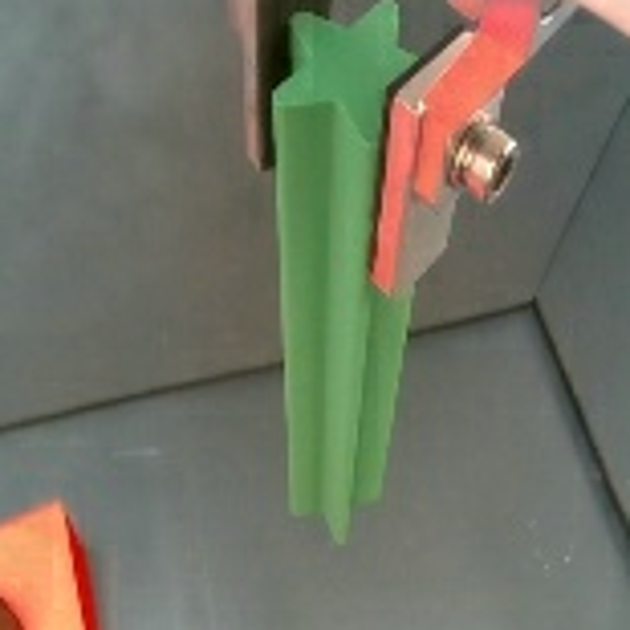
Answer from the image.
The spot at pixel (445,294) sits 43 cm from the camera.
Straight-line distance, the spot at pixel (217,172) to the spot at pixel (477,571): 23 cm.
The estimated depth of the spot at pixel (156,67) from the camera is 36 cm.
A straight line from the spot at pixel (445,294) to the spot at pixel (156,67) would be 21 cm long.
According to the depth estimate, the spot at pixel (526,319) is 45 cm from the camera.
